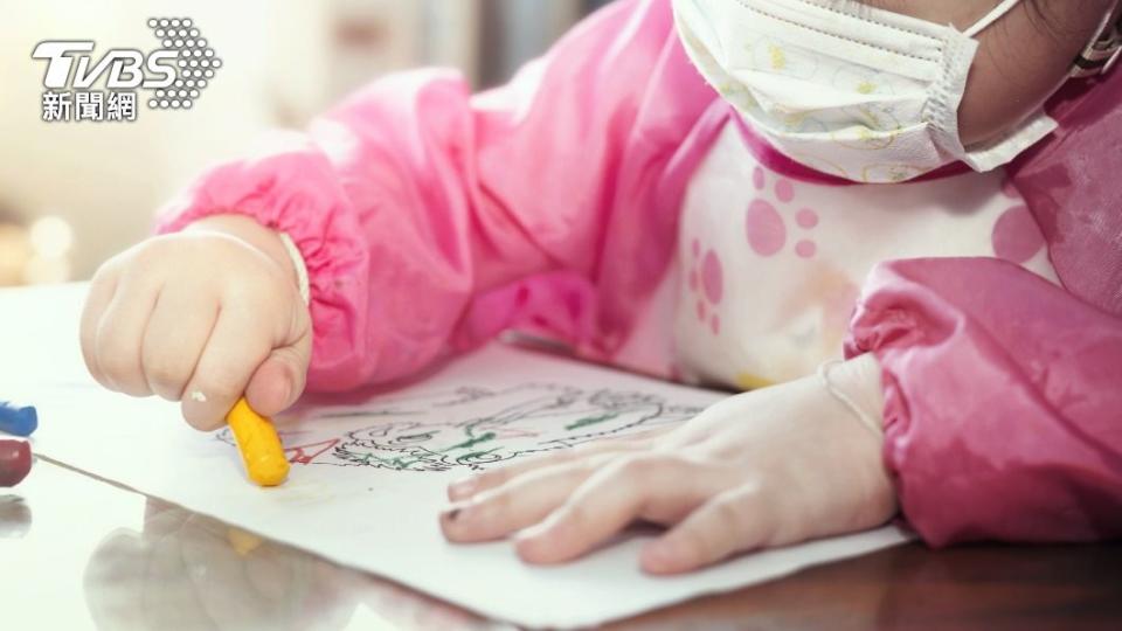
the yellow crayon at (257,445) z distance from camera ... 60.6 cm
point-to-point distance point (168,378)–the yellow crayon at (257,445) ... 3.3 cm
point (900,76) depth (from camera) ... 63.0 cm
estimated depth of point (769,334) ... 74.1 cm
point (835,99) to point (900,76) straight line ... 2.0 cm
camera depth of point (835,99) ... 63.7 cm
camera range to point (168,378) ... 61.3 cm
